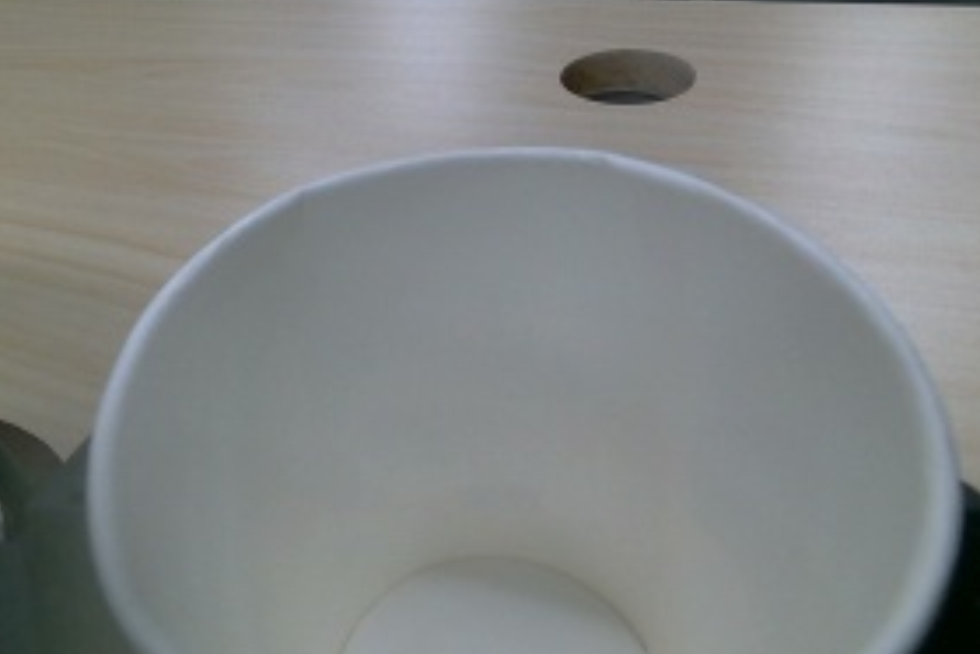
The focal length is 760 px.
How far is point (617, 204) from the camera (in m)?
0.078
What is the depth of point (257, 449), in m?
0.083
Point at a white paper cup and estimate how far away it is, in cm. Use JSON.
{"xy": [523, 477], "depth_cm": 10.6}
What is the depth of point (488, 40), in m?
0.325
